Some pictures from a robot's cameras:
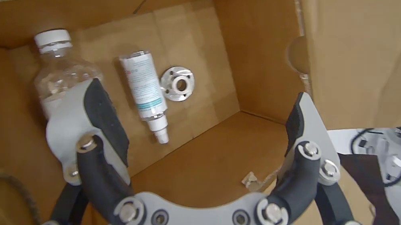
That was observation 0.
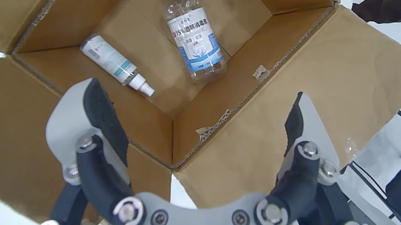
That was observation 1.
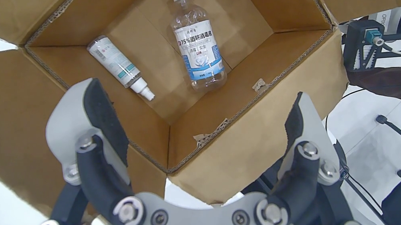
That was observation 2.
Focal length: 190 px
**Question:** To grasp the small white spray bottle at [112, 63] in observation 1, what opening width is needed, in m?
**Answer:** 0.04 m

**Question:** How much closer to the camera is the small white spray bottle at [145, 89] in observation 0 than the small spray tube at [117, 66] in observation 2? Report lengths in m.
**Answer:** 0.07 m

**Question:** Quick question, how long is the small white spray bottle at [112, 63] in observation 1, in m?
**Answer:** 0.14 m

